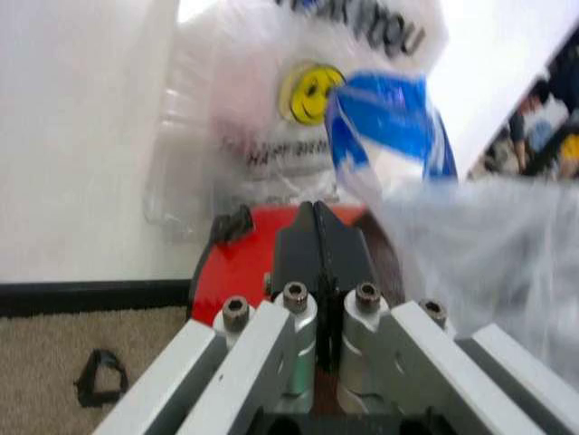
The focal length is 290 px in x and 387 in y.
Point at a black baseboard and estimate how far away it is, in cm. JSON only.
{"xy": [39, 298], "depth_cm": 40.6}
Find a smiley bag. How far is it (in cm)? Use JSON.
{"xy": [256, 65], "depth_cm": 29.4}
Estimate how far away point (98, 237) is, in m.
0.395
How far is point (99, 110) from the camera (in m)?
0.311
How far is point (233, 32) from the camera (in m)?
0.271
